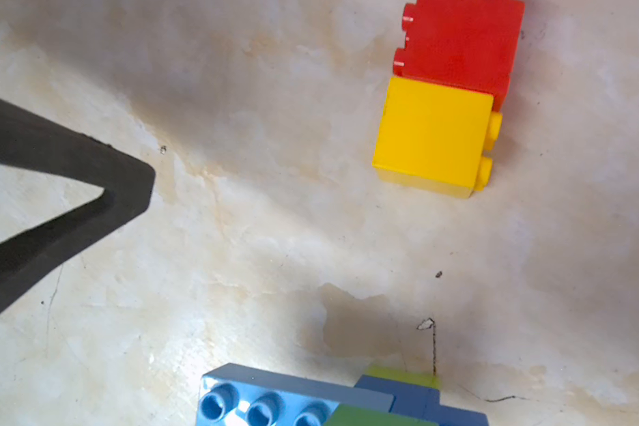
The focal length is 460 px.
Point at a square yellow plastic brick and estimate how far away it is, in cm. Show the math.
Position in the image: (440, 124)
Opposite edges: (380, 125), (489, 149)
Apparent size = √((489 − 380)² + (149 − 125)²) = 112 px
Real size ≈ 4.0 cm
Depth = focal length × real size / apparent size = 460 × 4.0 / 112 = 16.4 cm
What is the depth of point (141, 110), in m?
0.218
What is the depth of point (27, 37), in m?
0.227
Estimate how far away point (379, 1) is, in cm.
20.2
